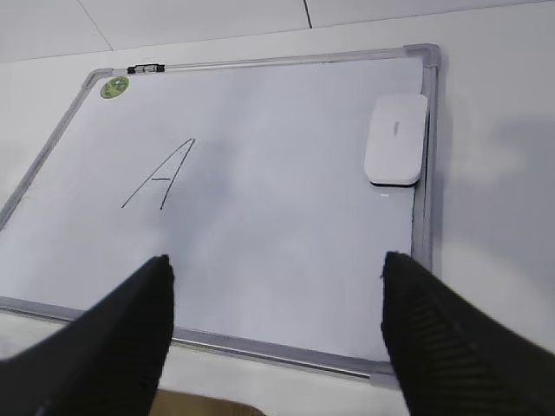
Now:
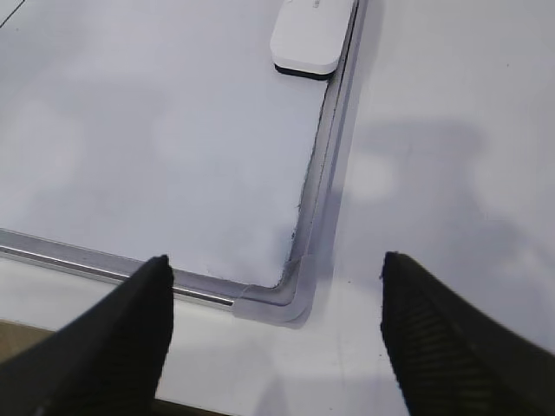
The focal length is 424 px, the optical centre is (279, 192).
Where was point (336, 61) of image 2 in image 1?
[418, 173]
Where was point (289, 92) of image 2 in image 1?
[384, 200]
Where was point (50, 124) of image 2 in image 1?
[218, 249]
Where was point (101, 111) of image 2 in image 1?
[250, 235]
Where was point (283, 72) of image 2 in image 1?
[376, 185]
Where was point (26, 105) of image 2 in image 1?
[200, 237]
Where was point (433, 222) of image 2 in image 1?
[523, 296]
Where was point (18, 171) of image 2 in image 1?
[203, 287]
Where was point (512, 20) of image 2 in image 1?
out of view
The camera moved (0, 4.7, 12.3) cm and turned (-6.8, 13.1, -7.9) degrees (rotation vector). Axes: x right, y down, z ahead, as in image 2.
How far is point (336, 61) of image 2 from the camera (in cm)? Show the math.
In image 1: (418, 173)
Lens distortion: small
Without the rotation = (418, 173) rotated by (6.8, -13.1, 7.9) degrees = (322, 136)
Parallax in y = 136 - 61 = 75 px
Pixels from centre = 136 - 192 = -56 px
Depth = (focal length * move down - pixels from centre * move ahead) / parallax = (424 * 4.7 - (-56) * 12.3) / 75 = (1992.8 - (-688.8)) / 75 = 2681.6 / 75 = 35.8 cm
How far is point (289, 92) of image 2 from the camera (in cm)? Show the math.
In image 1: (384, 200)
Lens distortion: small
Without the rotation = (384, 200) rotated by (6.8, -13.1, 7.9) degrees = (287, 157)
Parallax in y = 157 - 92 = 65 px
Pixels from centre = 157 - 192 = -35 px
Depth = (focal length * move down - pixels from centre * move ahead) / parallax = (424 * 4.7 - (-35) * 12.3) / 65 = (1992.8 - (-430.5)) / 65 = 2423.3 / 65 = 37.3 cm
